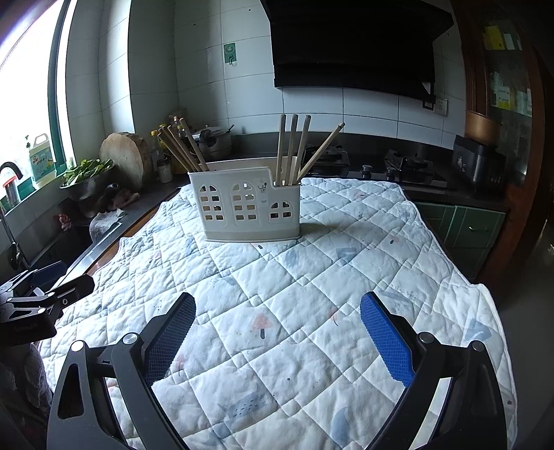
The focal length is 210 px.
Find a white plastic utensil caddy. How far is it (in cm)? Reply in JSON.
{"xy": [241, 207], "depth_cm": 36.7}
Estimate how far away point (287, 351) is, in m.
0.218
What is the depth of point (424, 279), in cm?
28.3
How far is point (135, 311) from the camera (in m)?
0.265
